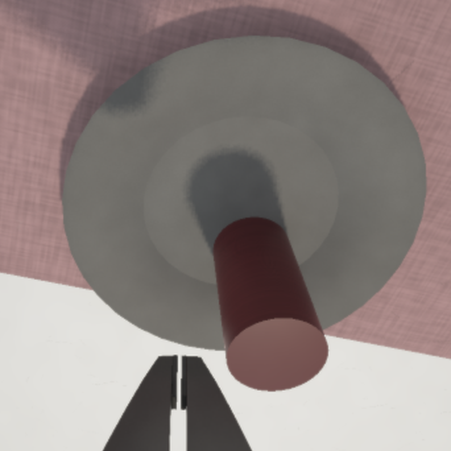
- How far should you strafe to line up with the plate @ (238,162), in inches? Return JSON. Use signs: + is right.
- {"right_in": 1.1}
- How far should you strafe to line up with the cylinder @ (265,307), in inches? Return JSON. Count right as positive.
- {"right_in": 1.3}
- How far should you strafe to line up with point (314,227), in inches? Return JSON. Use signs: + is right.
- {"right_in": 2.8}
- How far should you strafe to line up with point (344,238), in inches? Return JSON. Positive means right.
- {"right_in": 3.4}
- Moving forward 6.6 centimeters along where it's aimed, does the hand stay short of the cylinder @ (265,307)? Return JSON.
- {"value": false}
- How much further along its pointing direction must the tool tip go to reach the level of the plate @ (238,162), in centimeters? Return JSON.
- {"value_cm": 10.7}
